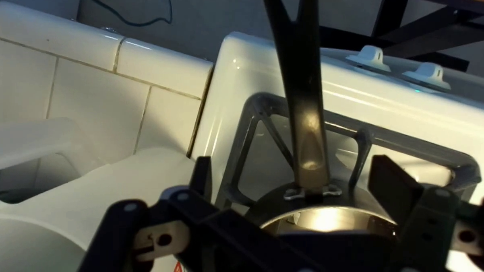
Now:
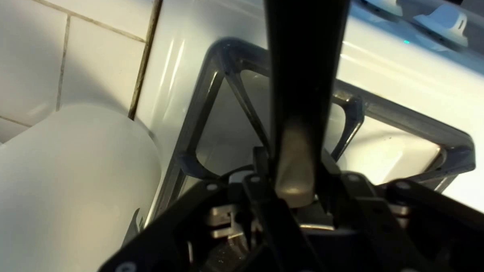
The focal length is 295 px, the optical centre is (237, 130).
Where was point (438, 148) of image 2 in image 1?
[448, 170]
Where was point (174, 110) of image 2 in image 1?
[221, 150]
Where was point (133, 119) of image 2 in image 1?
[189, 158]
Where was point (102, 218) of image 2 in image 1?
hidden
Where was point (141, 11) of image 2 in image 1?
[199, 79]
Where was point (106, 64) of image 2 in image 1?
[173, 118]
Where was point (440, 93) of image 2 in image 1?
[433, 121]
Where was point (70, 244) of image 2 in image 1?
hidden
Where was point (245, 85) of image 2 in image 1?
[275, 124]
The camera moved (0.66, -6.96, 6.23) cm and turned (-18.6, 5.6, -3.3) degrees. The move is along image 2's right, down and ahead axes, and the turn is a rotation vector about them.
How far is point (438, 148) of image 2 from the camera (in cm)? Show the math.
In image 1: (448, 170)
Lens distortion: small
Without the rotation = (448, 170) rotated by (18.6, -5.6, 3.3) degrees = (408, 85)
Disparity in y = 85 − 148 = -63 px
Pixels from centre = 85 − 130 = -45 px
Depth = (focal length × move down − pixels from centre × move ahead) / disparity = (295 × (-6.96) − (-45) × 6.23) / (-63) = (-2053.2 − (-280.35)) / (-63) = -1772.85 / (-63) = 28.1 cm
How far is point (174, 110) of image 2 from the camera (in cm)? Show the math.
In image 1: (221, 150)
Lens distortion: small
Without the rotation = (221, 150) rotated by (18.6, -5.6, 3.3) degrees = (192, 50)
Disparity in y = 50 − 110 = -60 px
Pixels from centre = 50 − 130 = -80 px
Depth = (focal length × move down − pixels from centre × move ahead) / disparity = (295 × (-6.96) − (-80) × 6.23) / (-60) = (-2053.2 − (-498.4)) / (-60) = -1554.8 / (-60) = 25.9 cm
